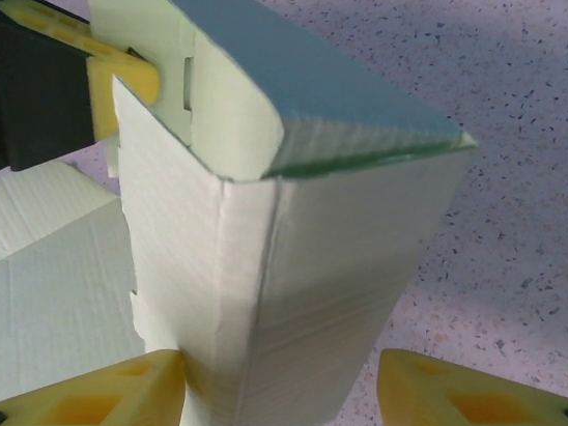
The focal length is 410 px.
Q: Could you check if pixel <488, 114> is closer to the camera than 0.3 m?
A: Yes
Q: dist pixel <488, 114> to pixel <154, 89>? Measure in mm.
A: Approx. 179 mm
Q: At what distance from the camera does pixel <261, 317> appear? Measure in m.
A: Approx. 0.073 m
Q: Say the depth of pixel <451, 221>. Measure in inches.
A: Approx. 8.6 in
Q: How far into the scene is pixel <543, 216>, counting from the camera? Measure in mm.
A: Approx. 202 mm
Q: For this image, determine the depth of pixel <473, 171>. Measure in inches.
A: Approx. 8.7 in
